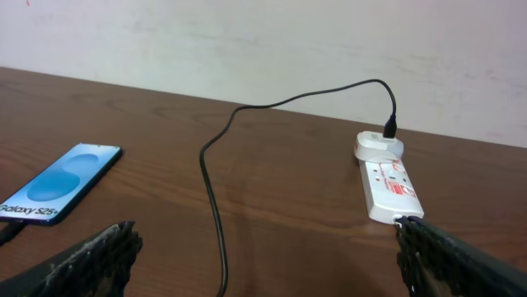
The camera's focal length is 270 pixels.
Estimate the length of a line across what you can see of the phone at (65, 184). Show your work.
Real size: about 15.6 cm
Edges: (21, 219), (115, 146)
Size in the image = sqrt((115 - 21)^2 + (219 - 146)^2) = 119 px
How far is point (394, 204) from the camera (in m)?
0.336
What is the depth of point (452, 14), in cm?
48.1
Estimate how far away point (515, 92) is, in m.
0.521
